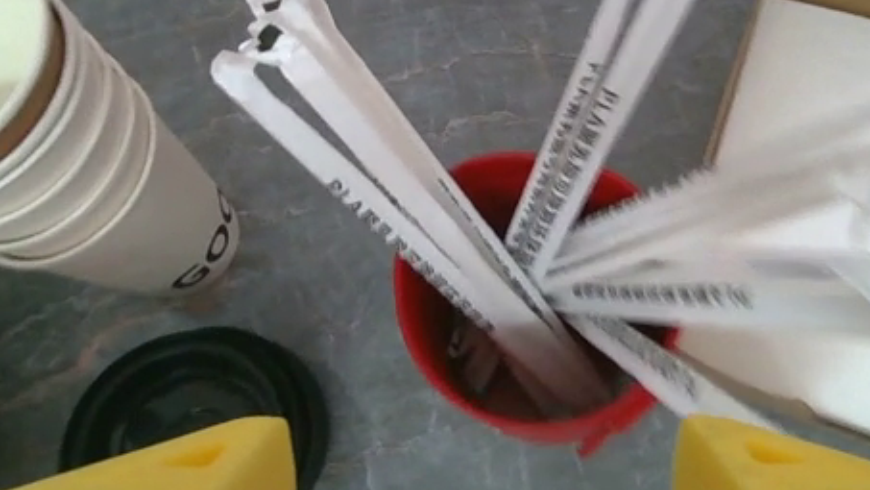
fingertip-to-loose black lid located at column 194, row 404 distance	26.3 cm
